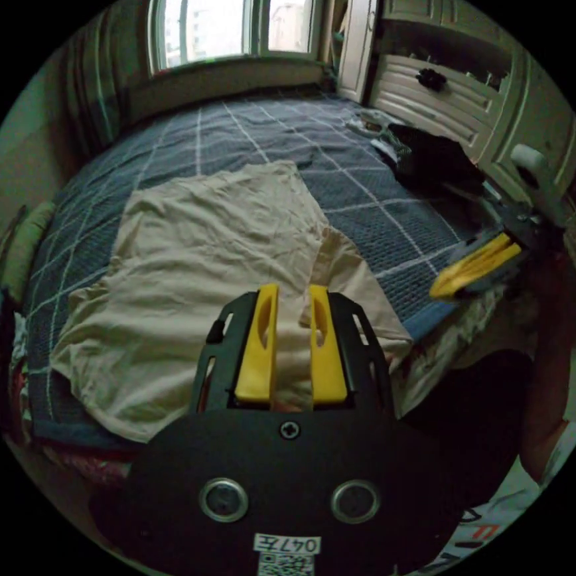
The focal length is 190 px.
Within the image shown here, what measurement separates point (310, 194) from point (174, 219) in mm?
355

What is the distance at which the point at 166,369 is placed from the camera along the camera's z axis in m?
0.234

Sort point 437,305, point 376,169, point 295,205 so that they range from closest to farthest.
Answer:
point 437,305 < point 295,205 < point 376,169

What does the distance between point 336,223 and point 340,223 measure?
0.033 feet

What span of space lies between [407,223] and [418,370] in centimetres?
38.4

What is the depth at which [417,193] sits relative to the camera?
1.692ft

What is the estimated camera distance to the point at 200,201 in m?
0.421

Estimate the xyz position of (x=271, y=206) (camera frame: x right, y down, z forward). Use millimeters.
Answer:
(-40, -196, 424)

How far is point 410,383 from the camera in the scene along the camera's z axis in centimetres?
25.5

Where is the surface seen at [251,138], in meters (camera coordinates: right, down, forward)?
(-0.173, -0.680, 0.684)

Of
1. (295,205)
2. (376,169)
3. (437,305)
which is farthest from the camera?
(376,169)

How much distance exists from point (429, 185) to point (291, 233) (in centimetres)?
59.5

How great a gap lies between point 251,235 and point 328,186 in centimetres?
29.9

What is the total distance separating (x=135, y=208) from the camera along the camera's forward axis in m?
0.411

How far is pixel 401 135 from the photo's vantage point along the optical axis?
50.8 centimetres

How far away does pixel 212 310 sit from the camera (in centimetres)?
28.9

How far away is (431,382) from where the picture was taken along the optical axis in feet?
0.842

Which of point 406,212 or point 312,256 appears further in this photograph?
point 406,212

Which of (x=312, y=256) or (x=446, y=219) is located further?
(x=446, y=219)

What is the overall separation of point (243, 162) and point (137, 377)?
26.30 inches

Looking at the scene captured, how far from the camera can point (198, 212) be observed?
0.402 m

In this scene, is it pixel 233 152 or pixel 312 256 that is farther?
pixel 233 152

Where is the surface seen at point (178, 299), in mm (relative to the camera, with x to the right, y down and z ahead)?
(-190, 20, 292)
